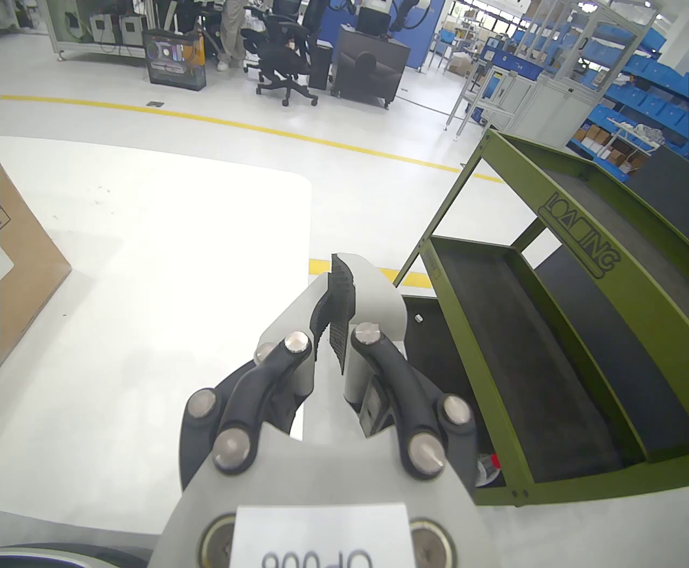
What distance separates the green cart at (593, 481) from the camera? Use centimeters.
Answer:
35 cm.
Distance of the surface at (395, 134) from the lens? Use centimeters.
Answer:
286 cm.
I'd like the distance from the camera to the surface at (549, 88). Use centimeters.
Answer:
300 cm.
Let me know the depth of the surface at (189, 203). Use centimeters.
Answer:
47 cm.
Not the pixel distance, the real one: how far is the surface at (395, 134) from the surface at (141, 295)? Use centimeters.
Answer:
318 cm.
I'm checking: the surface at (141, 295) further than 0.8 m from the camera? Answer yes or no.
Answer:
No.
